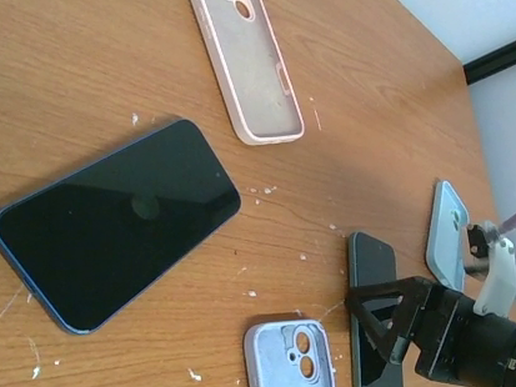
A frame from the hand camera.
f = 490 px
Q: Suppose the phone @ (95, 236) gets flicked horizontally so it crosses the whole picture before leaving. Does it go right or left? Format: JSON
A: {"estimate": "right"}
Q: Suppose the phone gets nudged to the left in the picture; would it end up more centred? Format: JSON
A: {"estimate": "no"}
